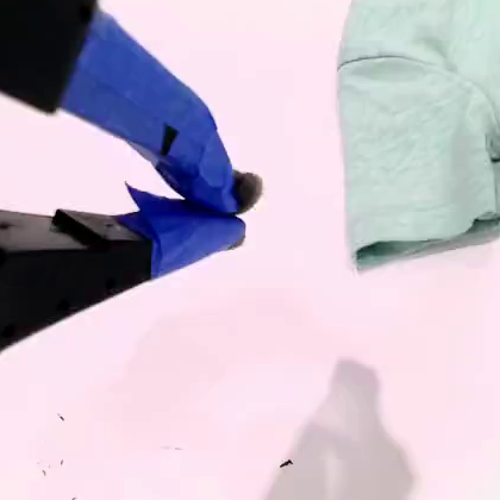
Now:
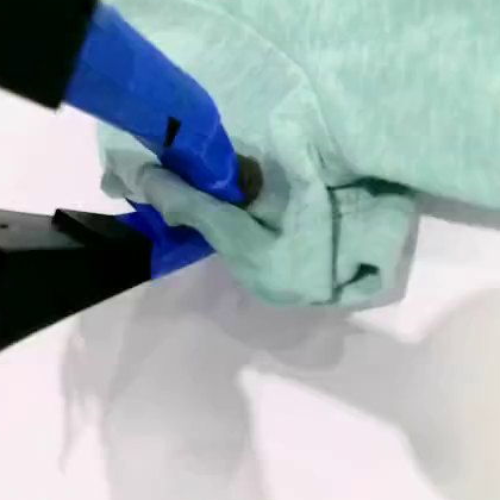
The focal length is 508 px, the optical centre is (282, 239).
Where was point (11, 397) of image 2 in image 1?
[139, 365]
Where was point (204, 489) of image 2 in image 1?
[282, 423]
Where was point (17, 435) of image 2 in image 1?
[136, 394]
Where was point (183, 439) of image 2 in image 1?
[274, 387]
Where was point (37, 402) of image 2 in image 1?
[161, 368]
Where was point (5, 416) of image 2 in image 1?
[130, 380]
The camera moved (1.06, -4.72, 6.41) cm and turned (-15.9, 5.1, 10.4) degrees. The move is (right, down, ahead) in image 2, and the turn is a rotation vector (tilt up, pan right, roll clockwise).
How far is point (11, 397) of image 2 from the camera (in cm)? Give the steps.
Same point in image 1: (139, 365)
Lens distortion: too large to triangulate
Depth by eye ≈ 17.2 cm
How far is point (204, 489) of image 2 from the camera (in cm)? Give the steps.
Same point in image 1: (282, 423)
Lens distortion: too large to triangulate
Depth by eye ≈ 12.5 cm
